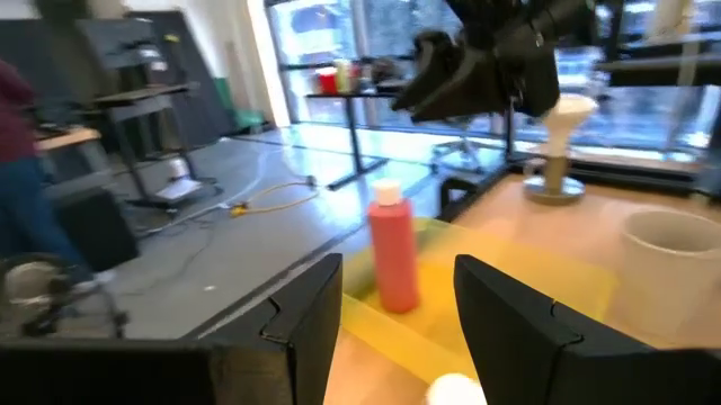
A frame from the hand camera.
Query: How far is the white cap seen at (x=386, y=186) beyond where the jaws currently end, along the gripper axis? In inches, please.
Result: Still 10.9 inches.
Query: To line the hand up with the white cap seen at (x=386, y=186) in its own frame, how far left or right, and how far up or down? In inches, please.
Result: To center the white cap seen at (x=386, y=186) on the tool axis, the gripper moves 0.5 inches to the right and 2.2 inches down.
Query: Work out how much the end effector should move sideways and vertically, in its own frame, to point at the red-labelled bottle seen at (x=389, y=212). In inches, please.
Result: Shift 0.6 inches to the right and 3.2 inches down.
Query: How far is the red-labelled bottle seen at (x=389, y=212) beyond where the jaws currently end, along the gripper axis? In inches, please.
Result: Still 10.4 inches.
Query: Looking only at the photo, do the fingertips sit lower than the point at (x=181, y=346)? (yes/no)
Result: No.
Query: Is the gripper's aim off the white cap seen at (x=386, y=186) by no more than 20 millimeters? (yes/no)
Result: no
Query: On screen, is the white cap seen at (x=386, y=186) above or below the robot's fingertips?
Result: The white cap seen at (x=386, y=186) appears above the robot's fingertips in the picture.
